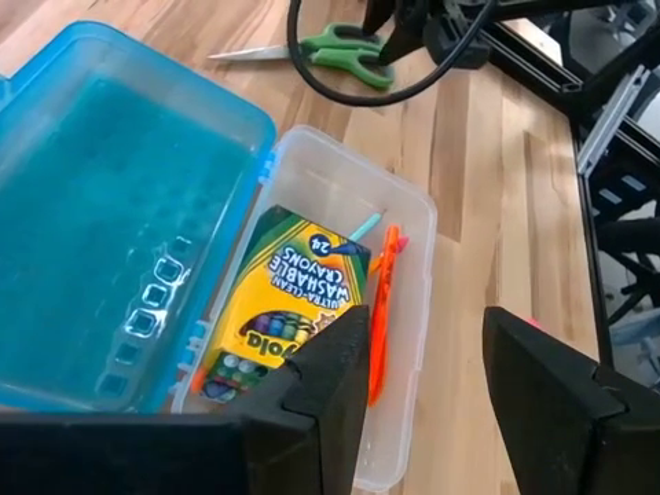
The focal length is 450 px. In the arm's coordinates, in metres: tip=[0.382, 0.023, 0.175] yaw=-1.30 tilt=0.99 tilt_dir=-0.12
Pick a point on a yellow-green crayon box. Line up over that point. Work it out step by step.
Yellow-green crayon box: at (300, 282)
Where the gripper would land: (243, 432)
Offset right in the image: about 0.009 m
Offset up in the image: about 0.077 m
Image right, in the arm's axes = (cos(yaw), sin(yaw)) = (cos(-1.30), sin(-1.30)) = (0.267, -0.964)
Image up, in the arm's axes = (-sin(yaw), cos(yaw)) = (0.964, 0.267)
Move = offset right * image right + offset up * image up = 0.009 * (0.267, -0.964) + 0.077 * (0.964, 0.267) = (0.077, 0.012) m
Goal = tip + move = (0.382, 0.023) + (0.077, 0.012) = (0.459, 0.035) m
Length of the move = sqrt(0.077^2 + 0.012^2) = 0.078 m
Already lined up (within 0.02 m)? 0.078 >= 0.02, so no
